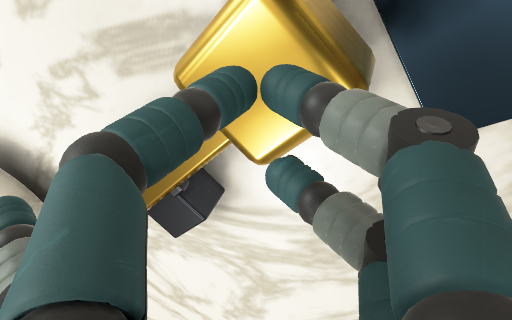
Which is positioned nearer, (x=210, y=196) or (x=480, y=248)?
(x=480, y=248)

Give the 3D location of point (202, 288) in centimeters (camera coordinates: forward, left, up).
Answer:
(42.1, 6.4, -15.3)

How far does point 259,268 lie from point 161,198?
14.0 cm

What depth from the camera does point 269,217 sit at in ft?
1.014

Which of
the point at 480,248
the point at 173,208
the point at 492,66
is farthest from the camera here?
the point at 173,208

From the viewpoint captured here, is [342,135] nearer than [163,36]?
Yes

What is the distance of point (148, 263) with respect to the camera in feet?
1.418

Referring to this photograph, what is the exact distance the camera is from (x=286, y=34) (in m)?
0.146

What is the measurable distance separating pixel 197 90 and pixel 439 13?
14.3 cm

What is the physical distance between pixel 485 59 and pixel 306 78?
0.434ft

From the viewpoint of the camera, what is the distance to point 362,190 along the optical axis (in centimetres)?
25.8

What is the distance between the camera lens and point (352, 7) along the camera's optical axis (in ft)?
0.626

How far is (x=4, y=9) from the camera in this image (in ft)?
0.913

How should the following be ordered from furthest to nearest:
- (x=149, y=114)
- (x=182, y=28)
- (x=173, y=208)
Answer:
(x=173, y=208) > (x=182, y=28) > (x=149, y=114)

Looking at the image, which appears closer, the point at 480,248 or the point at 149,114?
the point at 480,248

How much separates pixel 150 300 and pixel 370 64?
17.70 inches

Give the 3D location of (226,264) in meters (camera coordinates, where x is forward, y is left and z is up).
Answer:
(0.374, 0.031, -0.111)

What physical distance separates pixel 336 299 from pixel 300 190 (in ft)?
0.858

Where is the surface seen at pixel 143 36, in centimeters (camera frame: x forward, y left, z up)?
(24.8, 7.9, 8.7)

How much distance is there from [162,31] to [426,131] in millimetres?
210

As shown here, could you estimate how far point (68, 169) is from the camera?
69 millimetres

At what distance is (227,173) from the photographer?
0.972 feet

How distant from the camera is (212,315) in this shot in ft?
1.482
